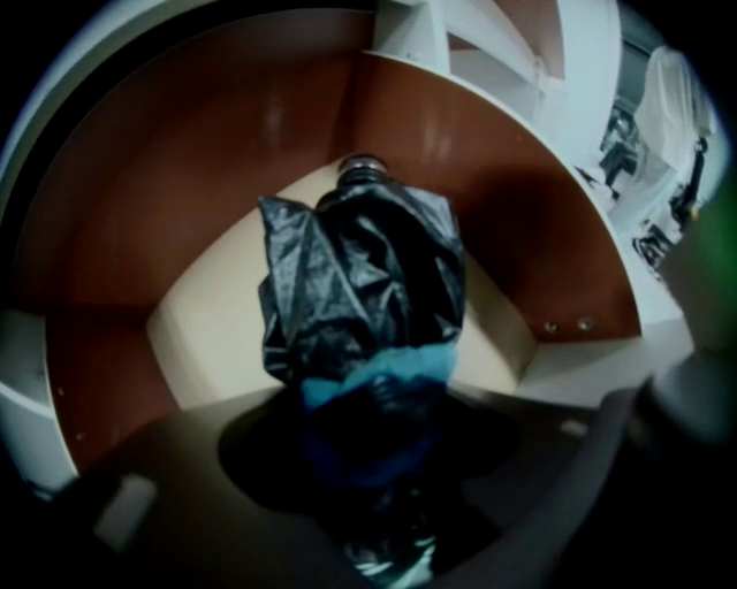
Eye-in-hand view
Estimate the distance from the camera to the pale drawer floor at (209, 323).
Answer: 3.8 in
Less than 2.9 in between the lens and pixel (404, 153)? Answer yes or no.
Answer: no
How far away from the viewer does pixel (401, 142) sit?
Answer: 4.2 in
What's the distance to pixel (247, 226) from the camera position?
Answer: 4.5 in
How far away does pixel (308, 200) sit from the point where this was shot?
Answer: 4.8 in
From where this photo was taken, how far away is pixel (468, 220)?
Answer: 4.5 in
Estimate how far from the lens pixel (448, 284) is.
Answer: 3.8 in
